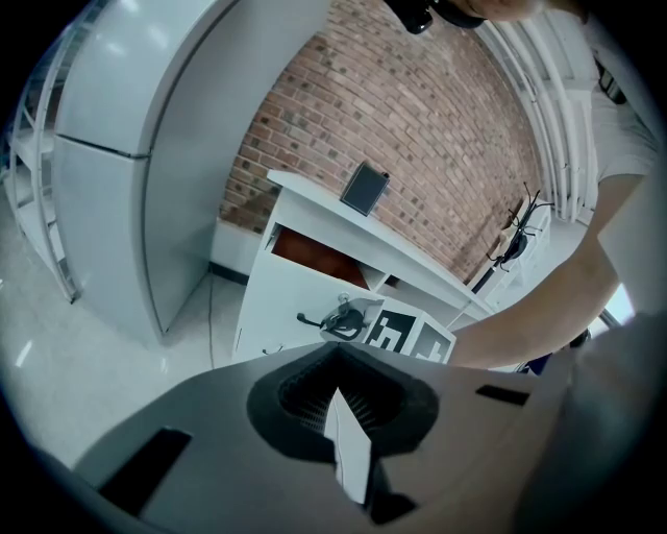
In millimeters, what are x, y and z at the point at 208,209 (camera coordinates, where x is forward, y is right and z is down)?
(562, -551, -243)

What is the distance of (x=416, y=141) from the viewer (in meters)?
0.69

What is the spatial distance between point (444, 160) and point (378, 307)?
1.11 metres

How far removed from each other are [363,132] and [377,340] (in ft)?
2.95

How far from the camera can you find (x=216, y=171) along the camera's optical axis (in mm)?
473

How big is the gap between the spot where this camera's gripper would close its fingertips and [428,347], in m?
0.07

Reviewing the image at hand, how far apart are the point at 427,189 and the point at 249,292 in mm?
1080

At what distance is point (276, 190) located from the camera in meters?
0.74

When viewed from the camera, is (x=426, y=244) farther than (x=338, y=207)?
Yes

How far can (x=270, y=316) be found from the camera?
0.43m

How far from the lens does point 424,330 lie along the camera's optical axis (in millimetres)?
115

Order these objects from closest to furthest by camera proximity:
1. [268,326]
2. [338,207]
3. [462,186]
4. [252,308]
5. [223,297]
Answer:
[338,207] < [252,308] < [268,326] < [223,297] < [462,186]

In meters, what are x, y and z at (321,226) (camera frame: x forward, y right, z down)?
(0.320, -0.028, -0.078)

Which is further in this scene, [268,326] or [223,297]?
[223,297]

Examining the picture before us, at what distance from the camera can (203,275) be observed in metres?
0.78

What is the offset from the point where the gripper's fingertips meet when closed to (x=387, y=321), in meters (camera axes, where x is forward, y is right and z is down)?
(0.037, 0.044, 0.004)

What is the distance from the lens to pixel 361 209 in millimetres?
414

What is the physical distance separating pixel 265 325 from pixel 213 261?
26.40 inches

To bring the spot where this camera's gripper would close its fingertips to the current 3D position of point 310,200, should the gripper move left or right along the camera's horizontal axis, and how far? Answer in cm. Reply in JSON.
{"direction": "left", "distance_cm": 5.5}

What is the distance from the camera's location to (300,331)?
0.47 metres

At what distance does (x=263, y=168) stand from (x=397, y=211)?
2.582 feet

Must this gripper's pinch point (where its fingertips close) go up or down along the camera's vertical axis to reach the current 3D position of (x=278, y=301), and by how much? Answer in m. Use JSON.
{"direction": "down", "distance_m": 0.047}

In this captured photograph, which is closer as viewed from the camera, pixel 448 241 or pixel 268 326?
pixel 268 326

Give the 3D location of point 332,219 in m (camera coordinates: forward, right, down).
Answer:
(0.311, -0.004, -0.091)

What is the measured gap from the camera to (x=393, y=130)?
25.74 inches

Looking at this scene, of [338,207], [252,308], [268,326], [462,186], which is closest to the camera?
[338,207]

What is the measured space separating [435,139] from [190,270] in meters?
1.48
